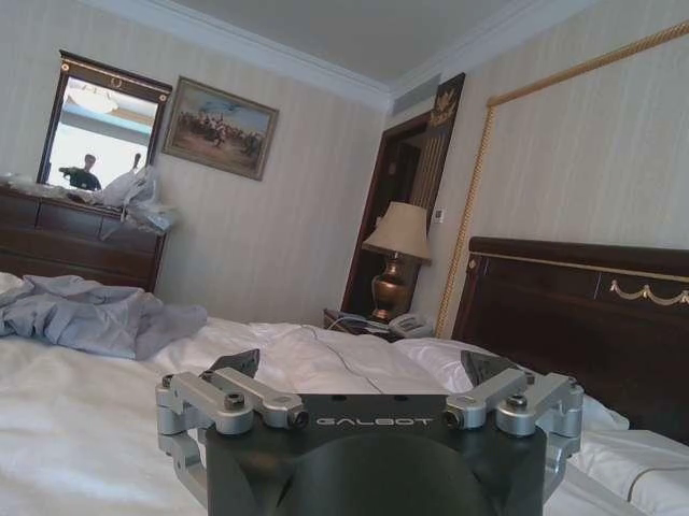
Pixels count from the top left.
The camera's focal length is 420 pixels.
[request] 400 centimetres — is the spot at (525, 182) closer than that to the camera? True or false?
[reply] true
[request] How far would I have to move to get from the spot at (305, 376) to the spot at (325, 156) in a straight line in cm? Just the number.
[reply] 276
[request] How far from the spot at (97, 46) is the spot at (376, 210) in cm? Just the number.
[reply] 236
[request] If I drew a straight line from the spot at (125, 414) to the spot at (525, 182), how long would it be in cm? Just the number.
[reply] 183
